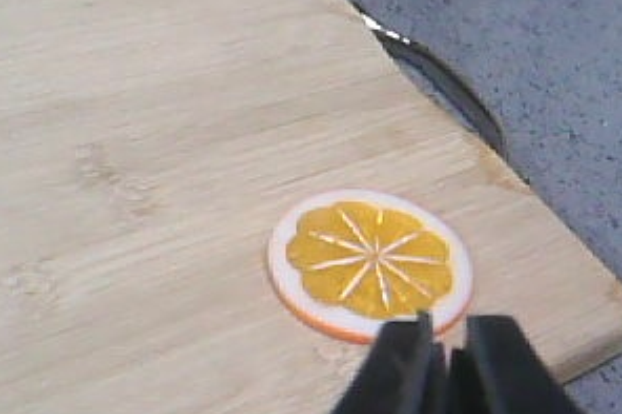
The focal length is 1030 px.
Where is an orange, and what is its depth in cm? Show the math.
Position in the image: (358, 257)
Edges: (270, 265), (469, 265)
Size in pixels = 469 − 270 = 199 px
Actual size ≈ 5.8 cm
Depth = focal length × actual size / size in pixels = 1030 × 5.8 / 199 = 30.0 cm
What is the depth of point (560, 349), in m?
0.290
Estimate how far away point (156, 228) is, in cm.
29.4
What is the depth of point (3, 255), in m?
0.277
